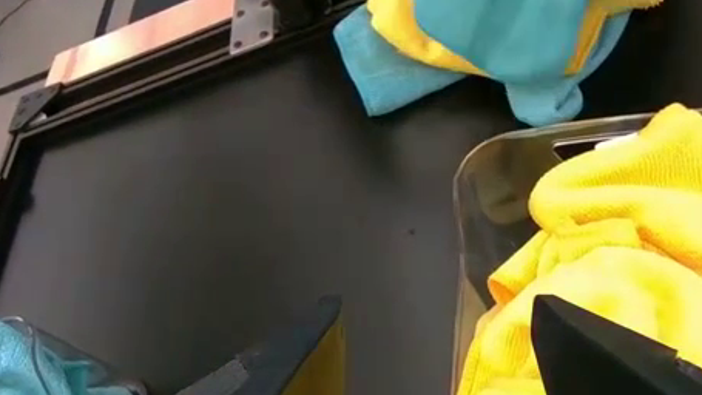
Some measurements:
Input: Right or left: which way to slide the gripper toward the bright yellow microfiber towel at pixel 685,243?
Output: To reach the bright yellow microfiber towel at pixel 685,243, the hand has to go right.
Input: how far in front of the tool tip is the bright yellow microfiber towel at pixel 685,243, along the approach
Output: Looking down the gripper's axis, the fingertips are behind the bright yellow microfiber towel at pixel 685,243 by 83 millimeters.
